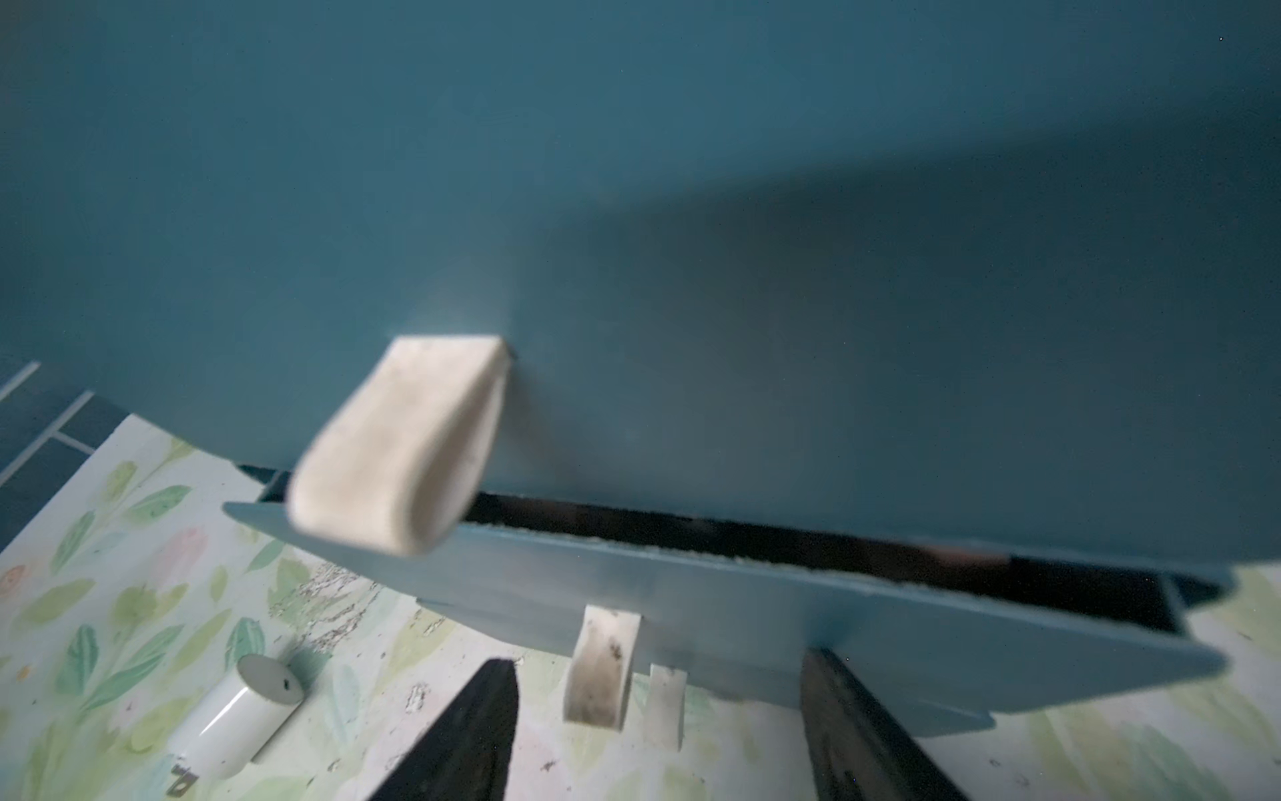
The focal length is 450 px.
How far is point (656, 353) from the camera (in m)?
0.04
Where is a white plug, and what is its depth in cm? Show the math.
Location: (235, 713)
Opposite edges: (196, 704), (253, 754)
Apparent size = √((253 − 196)² + (754 − 704)²) = 76 px
Actual size ≈ 3.3 cm
Depth = focal length × actual size / apparent size = 450 × 3.3 / 76 = 19.5 cm
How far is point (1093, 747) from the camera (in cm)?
15.6
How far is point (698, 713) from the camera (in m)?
0.19
